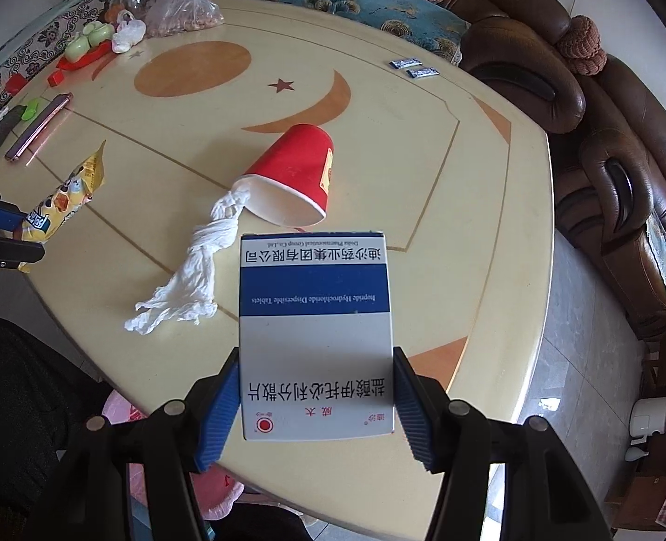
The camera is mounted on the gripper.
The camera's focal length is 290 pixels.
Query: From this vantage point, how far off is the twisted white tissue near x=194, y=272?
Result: About 21.5 cm
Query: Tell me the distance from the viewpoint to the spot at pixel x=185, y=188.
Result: About 25.8 cm
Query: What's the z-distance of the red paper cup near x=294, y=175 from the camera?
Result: About 21.5 cm
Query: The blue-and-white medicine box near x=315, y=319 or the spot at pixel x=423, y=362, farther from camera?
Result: The spot at pixel x=423, y=362
